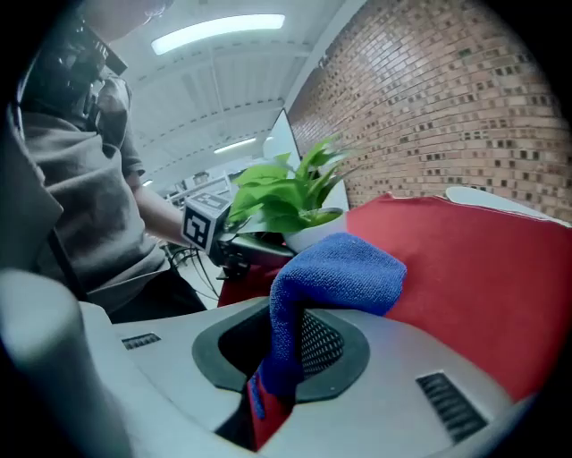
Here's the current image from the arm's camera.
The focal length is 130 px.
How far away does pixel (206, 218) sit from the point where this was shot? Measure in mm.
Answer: Approximately 186 millimeters
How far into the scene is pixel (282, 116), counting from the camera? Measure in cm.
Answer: Approximately 134.7 centimeters
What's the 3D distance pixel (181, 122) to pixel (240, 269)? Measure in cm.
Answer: Approximately 394.1 centimeters
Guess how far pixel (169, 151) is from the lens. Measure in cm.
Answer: Approximately 303.7 centimeters
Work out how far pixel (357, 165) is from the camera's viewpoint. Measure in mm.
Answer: Approximately 1602 millimeters
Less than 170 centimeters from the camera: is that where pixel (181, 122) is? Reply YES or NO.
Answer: NO
